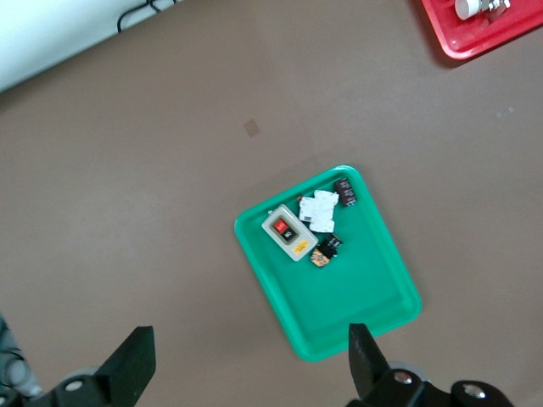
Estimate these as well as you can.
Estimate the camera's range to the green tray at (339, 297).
65.7 centimetres
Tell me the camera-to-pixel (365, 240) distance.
64.3 centimetres
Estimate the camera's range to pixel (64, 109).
67.4 centimetres
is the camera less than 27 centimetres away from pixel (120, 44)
Nope
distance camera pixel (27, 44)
59.1 centimetres
